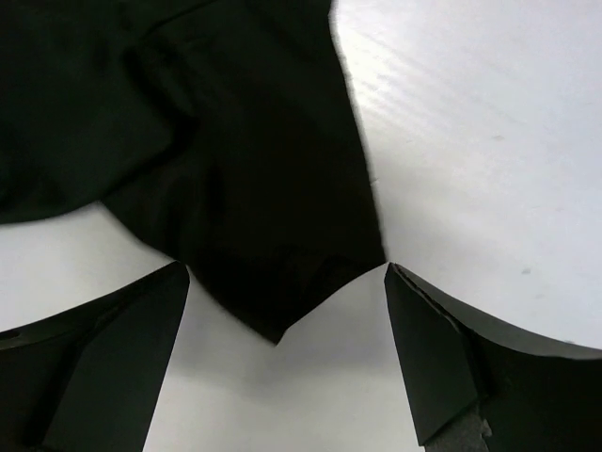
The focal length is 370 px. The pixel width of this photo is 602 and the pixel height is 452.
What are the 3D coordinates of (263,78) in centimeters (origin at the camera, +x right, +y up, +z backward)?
(-1.3, 5.5, -13.2)

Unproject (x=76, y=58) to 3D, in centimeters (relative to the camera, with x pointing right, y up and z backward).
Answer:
(-7.7, 5.9, -12.5)

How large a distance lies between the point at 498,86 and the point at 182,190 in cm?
13.8

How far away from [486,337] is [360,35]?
0.404 feet

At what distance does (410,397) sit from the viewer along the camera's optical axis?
0.385 ft

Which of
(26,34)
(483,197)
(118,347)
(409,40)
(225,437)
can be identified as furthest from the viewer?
(225,437)

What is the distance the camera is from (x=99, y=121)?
0.132 m

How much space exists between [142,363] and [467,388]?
8.8 centimetres

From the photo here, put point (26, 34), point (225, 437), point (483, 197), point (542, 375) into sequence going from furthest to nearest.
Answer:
point (225, 437) > point (483, 197) > point (26, 34) > point (542, 375)

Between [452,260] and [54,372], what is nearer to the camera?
[54,372]

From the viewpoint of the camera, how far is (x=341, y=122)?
0.477 ft

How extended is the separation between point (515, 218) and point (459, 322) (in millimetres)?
110

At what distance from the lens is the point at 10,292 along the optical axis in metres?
0.171

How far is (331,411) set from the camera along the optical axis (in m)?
0.202

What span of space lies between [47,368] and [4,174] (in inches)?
4.04

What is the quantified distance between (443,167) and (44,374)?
6.17 inches

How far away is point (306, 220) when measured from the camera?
0.155 m

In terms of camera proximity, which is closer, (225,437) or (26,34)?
(26,34)

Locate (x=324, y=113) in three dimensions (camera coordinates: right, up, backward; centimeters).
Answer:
(0.9, 4.5, -14.1)

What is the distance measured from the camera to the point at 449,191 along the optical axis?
0.548 feet

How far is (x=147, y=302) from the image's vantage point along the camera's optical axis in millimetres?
111

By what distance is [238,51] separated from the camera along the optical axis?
0.424 ft

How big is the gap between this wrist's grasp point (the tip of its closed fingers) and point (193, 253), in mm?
43

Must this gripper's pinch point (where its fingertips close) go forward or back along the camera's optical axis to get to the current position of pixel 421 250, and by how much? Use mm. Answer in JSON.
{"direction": "forward", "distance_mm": 26}

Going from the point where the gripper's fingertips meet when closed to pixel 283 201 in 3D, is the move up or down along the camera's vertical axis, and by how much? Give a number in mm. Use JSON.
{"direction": "up", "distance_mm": 29}

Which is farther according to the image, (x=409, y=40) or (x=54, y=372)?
(x=409, y=40)

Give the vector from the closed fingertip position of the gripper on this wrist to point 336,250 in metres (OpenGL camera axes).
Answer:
(0.022, 0.008, -0.013)
